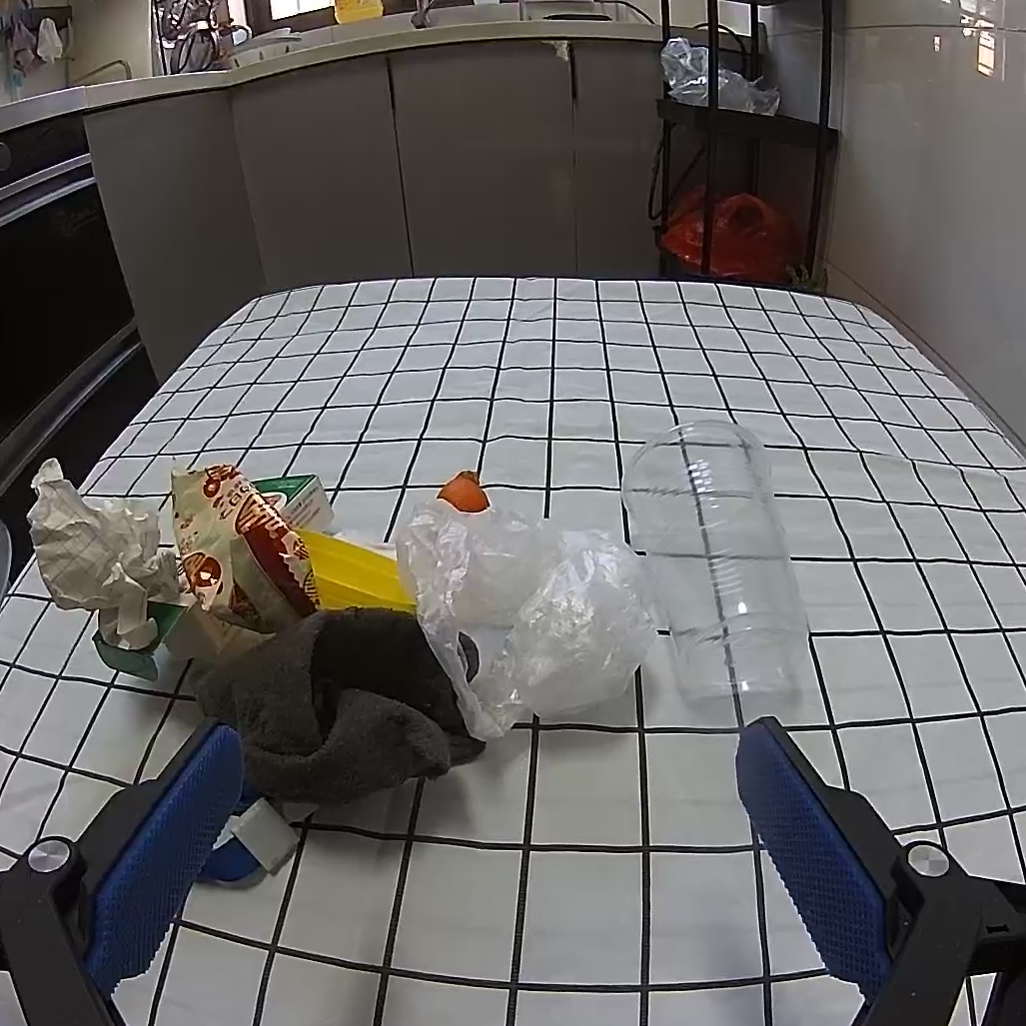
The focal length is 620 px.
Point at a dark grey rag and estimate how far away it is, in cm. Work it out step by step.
Location: (346, 697)
Edge pixels: (291, 623), (376, 793)
Size in pixels = √((376 − 291)² + (793 − 623)²) = 190 px
Actual size ≈ 5.6 cm
Distance from the camera = focal length × actual size / size in pixels = 620 × 5.6 / 190 = 18.3 cm
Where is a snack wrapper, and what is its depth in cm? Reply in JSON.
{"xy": [232, 545], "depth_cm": 19.9}
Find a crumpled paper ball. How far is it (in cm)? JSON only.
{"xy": [97, 545], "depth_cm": 19.1}
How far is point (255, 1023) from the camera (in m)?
0.143
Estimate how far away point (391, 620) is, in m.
0.190
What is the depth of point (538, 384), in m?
0.404
